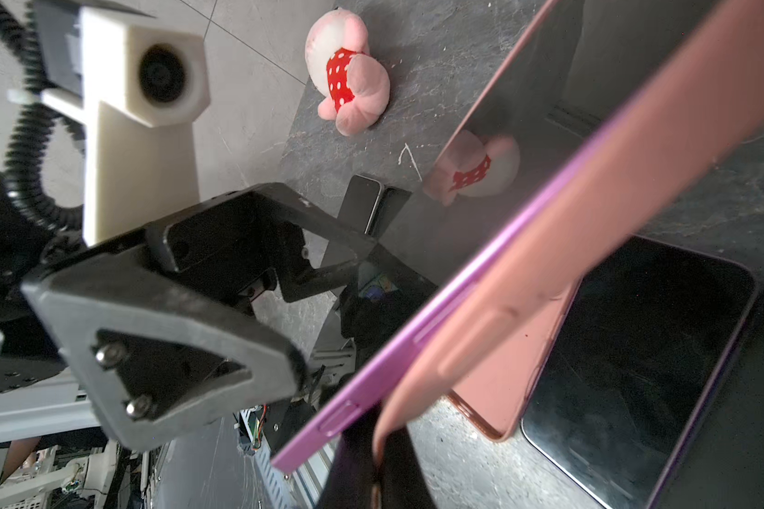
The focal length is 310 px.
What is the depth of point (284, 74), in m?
0.669
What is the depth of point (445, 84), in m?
0.348
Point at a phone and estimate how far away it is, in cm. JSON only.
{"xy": [653, 322], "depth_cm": 18.4}
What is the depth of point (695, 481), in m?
0.160
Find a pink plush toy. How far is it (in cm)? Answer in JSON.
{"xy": [349, 77], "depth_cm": 35.5}
